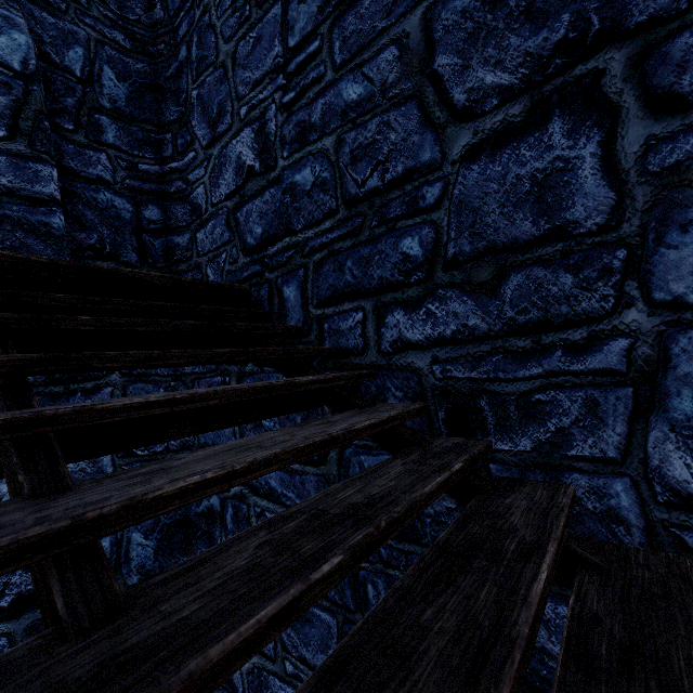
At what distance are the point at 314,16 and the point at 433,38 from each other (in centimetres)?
123

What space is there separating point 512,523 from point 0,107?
15.7 feet

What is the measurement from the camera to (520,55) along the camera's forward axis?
183 centimetres

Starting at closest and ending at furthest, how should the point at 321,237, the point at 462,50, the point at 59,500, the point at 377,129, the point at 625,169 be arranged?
the point at 59,500, the point at 625,169, the point at 462,50, the point at 377,129, the point at 321,237

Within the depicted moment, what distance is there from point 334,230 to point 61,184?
2961mm

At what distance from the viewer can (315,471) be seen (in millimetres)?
2818

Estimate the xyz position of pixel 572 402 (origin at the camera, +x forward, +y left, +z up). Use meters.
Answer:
(1.71, -1.12, -0.28)

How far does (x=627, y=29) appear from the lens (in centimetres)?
156

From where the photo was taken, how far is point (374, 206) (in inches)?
95.3

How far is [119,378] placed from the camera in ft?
12.1

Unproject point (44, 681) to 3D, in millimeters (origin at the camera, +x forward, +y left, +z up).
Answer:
(539, 469, -521)

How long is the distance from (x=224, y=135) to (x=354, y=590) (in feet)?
14.1

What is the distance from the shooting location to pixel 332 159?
104 inches

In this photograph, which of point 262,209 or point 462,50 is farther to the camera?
point 262,209

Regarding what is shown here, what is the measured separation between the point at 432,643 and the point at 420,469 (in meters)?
0.66

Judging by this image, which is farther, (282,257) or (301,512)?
(282,257)

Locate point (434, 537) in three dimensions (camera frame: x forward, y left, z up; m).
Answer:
(2.18, -0.56, -1.20)

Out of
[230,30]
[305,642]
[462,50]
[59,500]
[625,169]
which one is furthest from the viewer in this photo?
[230,30]

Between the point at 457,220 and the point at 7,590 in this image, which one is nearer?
the point at 457,220

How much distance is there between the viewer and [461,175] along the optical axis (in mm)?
2035

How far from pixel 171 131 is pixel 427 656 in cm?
520

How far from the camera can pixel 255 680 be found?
3377mm

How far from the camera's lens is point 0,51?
119 inches
